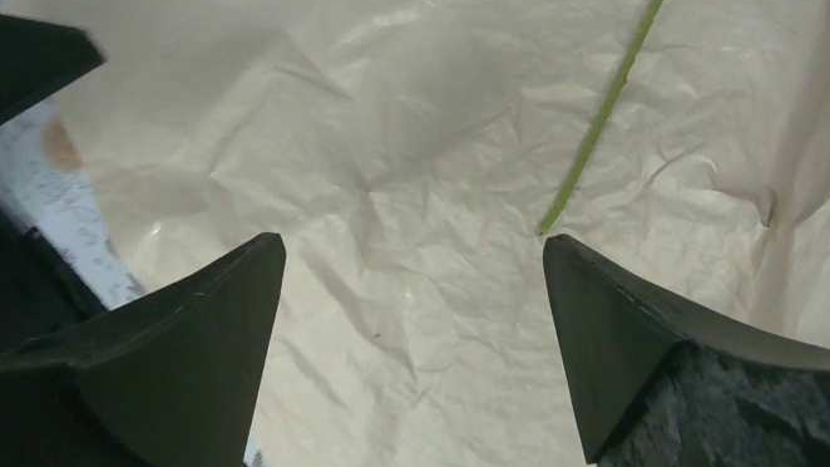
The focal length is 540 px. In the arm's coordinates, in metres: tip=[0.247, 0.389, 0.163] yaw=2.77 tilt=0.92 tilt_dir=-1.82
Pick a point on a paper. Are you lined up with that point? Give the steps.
Paper: at (361, 26)
Going straight down, the gripper lands at: (460, 221)
Error right in the image ≈ -0.057 m
Error up in the image ≈ 0.112 m
Image right, in the arm's axes = (cos(yaw), sin(yaw)) = (cos(2.77), sin(2.77)) = (-0.932, 0.363)
Image up, in the arm's axes = (-sin(yaw), cos(yaw)) = (-0.363, -0.932)
Move = error right × image right + error up × image up = -0.057 × (-0.932, 0.363) + 0.112 × (-0.363, -0.932) = (0.012, -0.125) m
Target = tip + move = (0.247, 0.389) + (0.012, -0.125) = (0.259, 0.264) m
Distance to move = √(0.012² + (-0.125)²) = 0.126 m
Lined up (within 0.02 m)? 0.126 ≥ 0.02, so no
